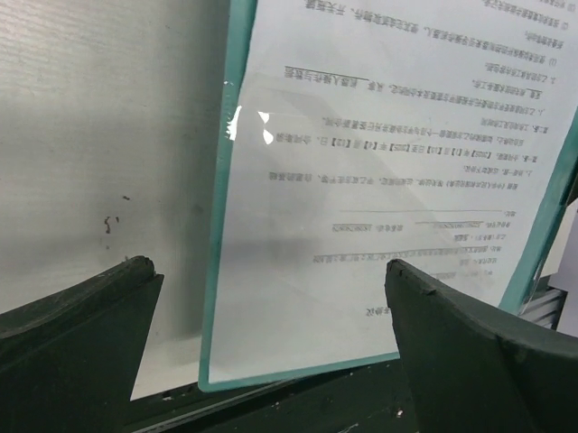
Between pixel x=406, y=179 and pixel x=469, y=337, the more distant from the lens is pixel x=406, y=179.
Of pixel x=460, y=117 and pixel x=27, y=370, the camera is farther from pixel x=460, y=117.
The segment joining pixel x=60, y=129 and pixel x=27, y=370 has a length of 12.7cm.
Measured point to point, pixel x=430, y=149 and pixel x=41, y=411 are 19.0cm apart.
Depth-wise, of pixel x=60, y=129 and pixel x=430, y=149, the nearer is pixel x=60, y=129.
